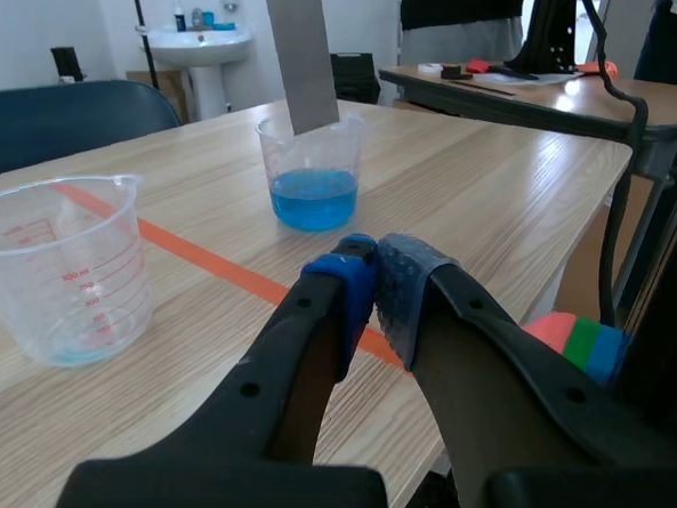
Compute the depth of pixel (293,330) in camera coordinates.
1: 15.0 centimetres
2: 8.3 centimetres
2

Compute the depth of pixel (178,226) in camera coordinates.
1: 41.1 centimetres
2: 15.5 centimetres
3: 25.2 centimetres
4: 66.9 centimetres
1

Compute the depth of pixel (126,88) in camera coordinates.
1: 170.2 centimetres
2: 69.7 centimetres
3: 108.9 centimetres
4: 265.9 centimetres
2

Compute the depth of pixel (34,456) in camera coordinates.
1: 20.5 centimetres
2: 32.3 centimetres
1

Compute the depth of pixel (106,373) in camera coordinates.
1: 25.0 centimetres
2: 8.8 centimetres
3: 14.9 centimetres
1

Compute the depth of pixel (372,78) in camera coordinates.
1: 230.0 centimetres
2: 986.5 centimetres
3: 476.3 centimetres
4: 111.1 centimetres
1

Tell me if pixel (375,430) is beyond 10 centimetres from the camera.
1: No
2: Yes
2

